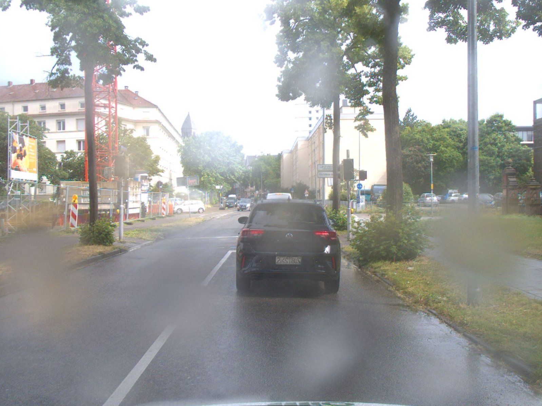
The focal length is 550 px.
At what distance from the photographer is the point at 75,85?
17.4m

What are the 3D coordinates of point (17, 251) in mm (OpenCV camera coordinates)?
(-7367, 1336, 16078)

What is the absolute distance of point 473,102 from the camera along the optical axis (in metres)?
7.79

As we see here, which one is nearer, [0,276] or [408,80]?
[0,276]

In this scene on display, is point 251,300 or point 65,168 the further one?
point 65,168

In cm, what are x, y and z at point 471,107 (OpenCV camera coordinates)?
(289, -132, 780)

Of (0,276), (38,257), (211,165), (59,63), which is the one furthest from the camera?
(211,165)

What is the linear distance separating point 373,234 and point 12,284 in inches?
303

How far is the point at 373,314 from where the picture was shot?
8425 mm

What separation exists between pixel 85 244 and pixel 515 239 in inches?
515

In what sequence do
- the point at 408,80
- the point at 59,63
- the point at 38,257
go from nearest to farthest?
1. the point at 38,257
2. the point at 59,63
3. the point at 408,80

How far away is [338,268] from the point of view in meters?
8.69

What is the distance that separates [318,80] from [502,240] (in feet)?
39.9

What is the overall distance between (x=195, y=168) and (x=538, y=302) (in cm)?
7381

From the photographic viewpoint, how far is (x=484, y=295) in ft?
25.7

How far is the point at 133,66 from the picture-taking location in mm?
13985

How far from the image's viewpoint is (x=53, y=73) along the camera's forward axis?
1534 centimetres

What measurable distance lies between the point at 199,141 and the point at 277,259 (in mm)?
71795

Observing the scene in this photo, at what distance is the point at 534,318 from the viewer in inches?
262

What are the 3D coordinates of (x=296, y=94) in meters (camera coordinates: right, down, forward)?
(1.30, -5.20, 27.30)

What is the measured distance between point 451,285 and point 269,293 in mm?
3166

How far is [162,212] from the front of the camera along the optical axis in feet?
148

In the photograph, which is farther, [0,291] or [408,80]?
[408,80]
